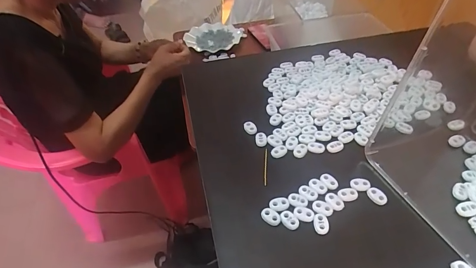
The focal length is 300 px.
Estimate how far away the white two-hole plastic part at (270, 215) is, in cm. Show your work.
Edge pixels: (261, 210), (280, 222)
Physical span ≈ 2.4 cm
Span in pixels = √((280 − 261)² + (222 − 210)²) = 22 px
Distance = focal length × physical span ÷ span in pixels = 300 × 2.4 ÷ 22 = 32.7 cm
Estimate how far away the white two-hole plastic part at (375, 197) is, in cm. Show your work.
Edge pixels: (369, 188), (385, 204)
Physical span ≈ 2.6 cm
Span in pixels = √((385 − 369)² + (204 − 188)²) = 23 px
Distance = focal length × physical span ÷ span in pixels = 300 × 2.6 ÷ 23 = 33.9 cm
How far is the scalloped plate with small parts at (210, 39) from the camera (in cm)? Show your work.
Edge pixels: (182, 38), (246, 36)
Physical span ≈ 21.7 cm
Span in pixels = √((246 − 182)² + (38 − 36)²) = 64 px
Distance = focal length × physical span ÷ span in pixels = 300 × 21.7 ÷ 64 = 101.7 cm
